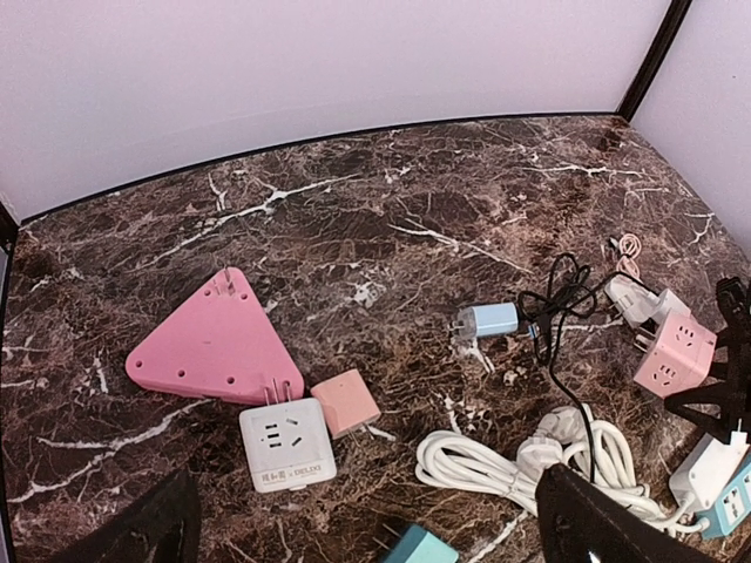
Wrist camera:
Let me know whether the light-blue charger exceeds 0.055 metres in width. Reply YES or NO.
NO
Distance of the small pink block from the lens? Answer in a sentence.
I'd estimate 0.300 metres.
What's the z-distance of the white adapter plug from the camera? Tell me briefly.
0.245 metres, roughly.
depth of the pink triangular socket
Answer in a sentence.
It's about 0.308 metres away.
